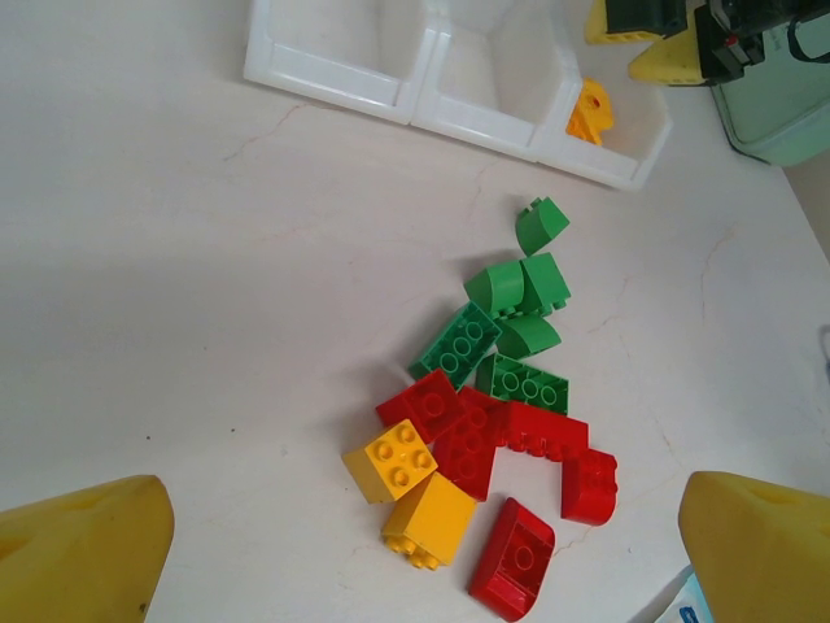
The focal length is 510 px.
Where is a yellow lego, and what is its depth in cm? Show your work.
Pixel: (396, 461)
Edges: (376, 439), (407, 491)
Span in the image = sqrt((407 - 376)^2 + (491 - 439)^2) = 61 px
Physical span: about 3.1 cm
Depth = focal length * physical span / span in the image = 510 * 3.1 / 61 = 25.9 cm
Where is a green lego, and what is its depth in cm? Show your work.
Pixel: (471, 334)
Edges: (439, 335), (475, 368)
Span in the image = sqrt((475 - 439)^2 + (368 - 335)^2) = 49 px
Physical span: about 3.2 cm
Depth = focal length * physical span / span in the image = 510 * 3.2 / 49 = 33.3 cm
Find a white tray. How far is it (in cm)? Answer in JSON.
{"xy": [483, 72], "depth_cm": 47.8}
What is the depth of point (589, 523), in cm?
34.5
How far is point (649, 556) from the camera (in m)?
0.364
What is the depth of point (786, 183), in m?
0.696
